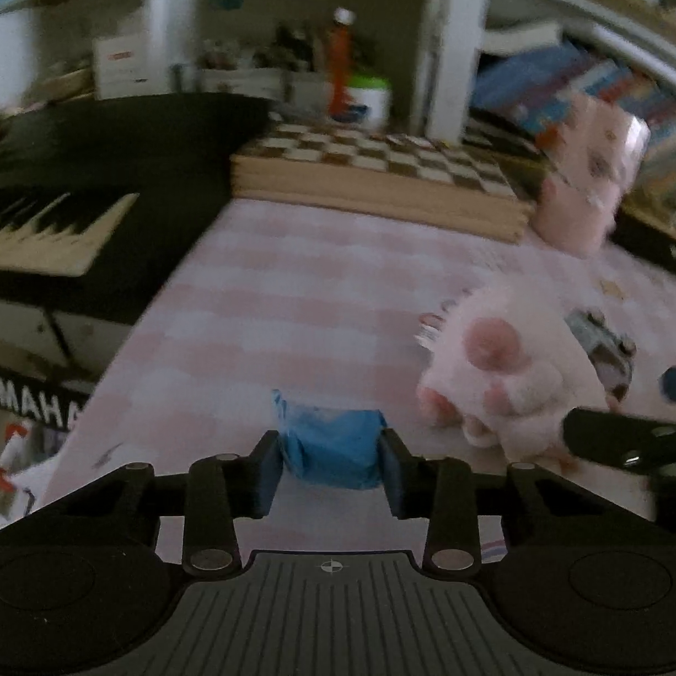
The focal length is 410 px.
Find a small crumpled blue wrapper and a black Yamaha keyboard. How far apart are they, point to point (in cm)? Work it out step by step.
Small crumpled blue wrapper: at (332, 447), depth ≈ 14.0 cm
Black Yamaha keyboard: at (17, 196), depth ≈ 35.2 cm
Difference across the image ≈ 42.0 cm
Depth difference = 35.2 − 14.0 = 21.2 cm
Straight-line distance = √(difference across the image² + depth difference²) = √(42.0² + 21.2²) = 47.0 cm
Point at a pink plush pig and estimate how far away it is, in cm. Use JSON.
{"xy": [504, 379], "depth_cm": 16.6}
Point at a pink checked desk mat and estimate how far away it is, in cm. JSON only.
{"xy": [310, 300], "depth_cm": 28.2}
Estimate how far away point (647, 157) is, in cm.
46.8
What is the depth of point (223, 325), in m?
0.26
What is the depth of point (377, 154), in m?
0.38
